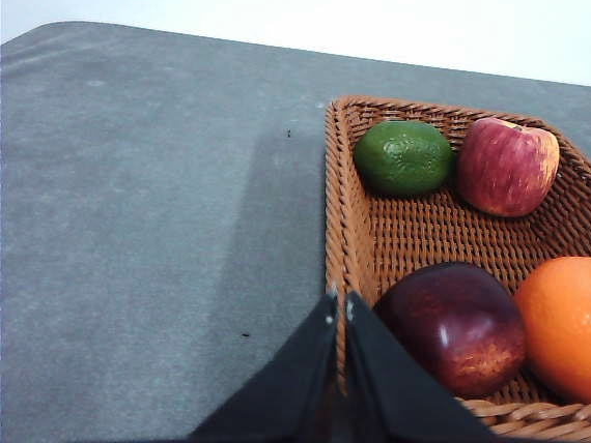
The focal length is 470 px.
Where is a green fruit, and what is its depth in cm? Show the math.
Position in the image: (401, 157)
Endpoints: (403, 121), (403, 196)
Span in the image = 196 − 121 = 75 px
Physical span ≈ 5.7 cm
Distance = focal length × physical span / span in the image = 470 × 5.7 / 75 = 35.7 cm
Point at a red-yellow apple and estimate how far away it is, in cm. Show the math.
Position in the image: (508, 160)
Endpoints: (458, 158), (553, 180)
Span in the image = √((553 − 458)² + (180 − 158)²) = 98 px
Physical span ≈ 6.8 cm
Distance = focal length × physical span / span in the image = 470 × 6.8 / 98 = 32.6 cm
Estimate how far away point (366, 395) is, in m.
0.081
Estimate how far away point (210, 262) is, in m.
0.300
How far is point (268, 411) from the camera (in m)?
0.074
